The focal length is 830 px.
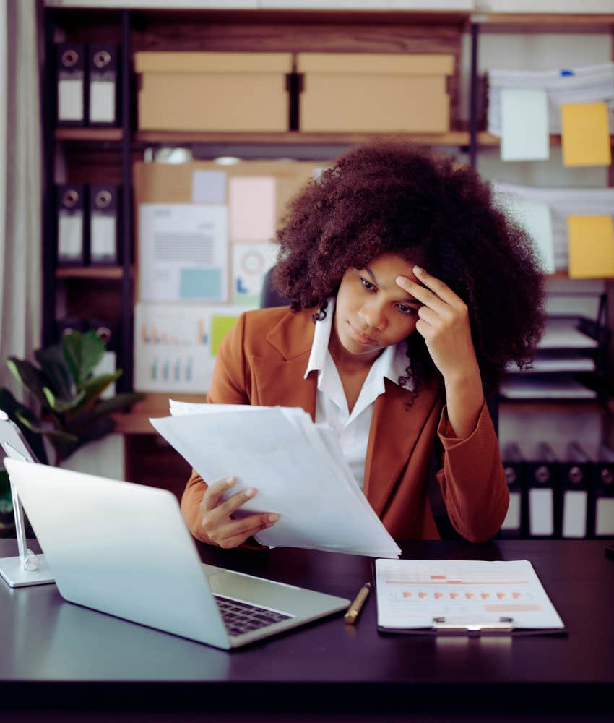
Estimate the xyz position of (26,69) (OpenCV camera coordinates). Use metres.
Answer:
(-0.81, -0.84, 2.40)

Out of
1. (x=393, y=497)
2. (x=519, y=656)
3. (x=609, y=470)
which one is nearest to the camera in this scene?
(x=519, y=656)

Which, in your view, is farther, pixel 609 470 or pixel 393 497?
pixel 609 470

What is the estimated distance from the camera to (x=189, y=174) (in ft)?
8.66

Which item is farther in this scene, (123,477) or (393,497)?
(123,477)

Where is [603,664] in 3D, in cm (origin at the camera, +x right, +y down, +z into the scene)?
(27, 27, 74)

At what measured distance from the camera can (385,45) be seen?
8.79 feet

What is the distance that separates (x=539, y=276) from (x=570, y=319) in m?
1.32

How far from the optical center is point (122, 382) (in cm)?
261

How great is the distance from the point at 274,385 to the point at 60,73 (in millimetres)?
1650

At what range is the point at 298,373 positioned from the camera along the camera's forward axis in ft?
4.42

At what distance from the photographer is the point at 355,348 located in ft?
4.26

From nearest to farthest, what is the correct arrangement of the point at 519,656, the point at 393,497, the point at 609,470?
the point at 519,656, the point at 393,497, the point at 609,470

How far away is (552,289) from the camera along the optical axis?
108 inches

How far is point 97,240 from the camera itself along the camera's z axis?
2.56 m

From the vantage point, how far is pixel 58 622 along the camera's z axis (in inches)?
32.4

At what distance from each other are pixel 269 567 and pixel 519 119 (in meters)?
1.91

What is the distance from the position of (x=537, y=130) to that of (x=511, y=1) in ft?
1.30

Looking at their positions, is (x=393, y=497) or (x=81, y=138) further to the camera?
(x=81, y=138)

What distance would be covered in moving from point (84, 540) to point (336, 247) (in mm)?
662

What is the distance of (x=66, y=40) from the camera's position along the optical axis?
2.72m

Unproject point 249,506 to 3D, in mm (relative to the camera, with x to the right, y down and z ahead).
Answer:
(-69, 174, 995)

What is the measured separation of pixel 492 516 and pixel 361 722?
1.83ft
